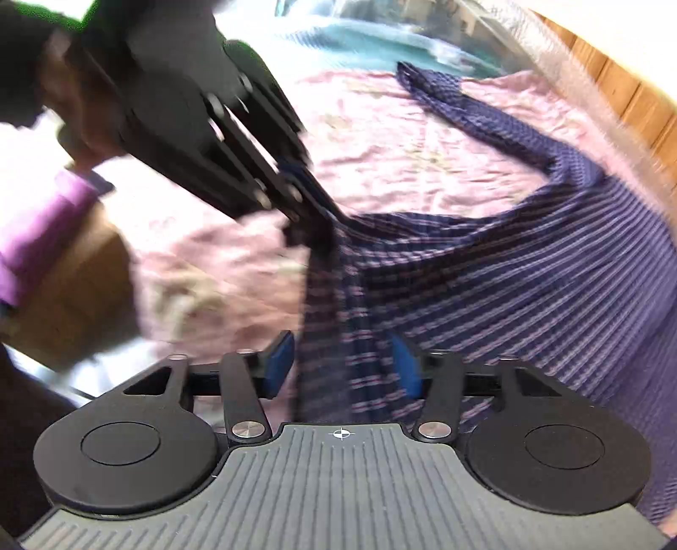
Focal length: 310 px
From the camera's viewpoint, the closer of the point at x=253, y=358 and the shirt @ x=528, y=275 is the point at x=253, y=358.
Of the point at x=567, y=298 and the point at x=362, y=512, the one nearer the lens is the point at x=362, y=512.
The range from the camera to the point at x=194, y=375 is 8.0 centimeters.
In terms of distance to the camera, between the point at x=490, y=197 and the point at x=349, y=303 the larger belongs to the point at x=490, y=197.
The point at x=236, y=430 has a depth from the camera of 5.9 centimeters.
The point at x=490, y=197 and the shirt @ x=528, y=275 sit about 8.7 centimeters from each other.
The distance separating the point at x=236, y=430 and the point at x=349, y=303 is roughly 13.9 centimeters.
